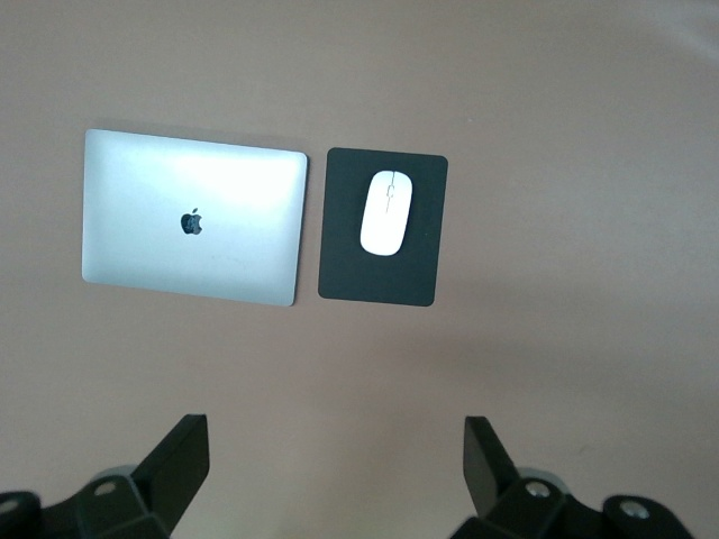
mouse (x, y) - (385, 212)
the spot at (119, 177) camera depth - 59.5 centimeters.
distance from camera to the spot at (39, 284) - 62.1 centimeters.
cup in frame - Nope.
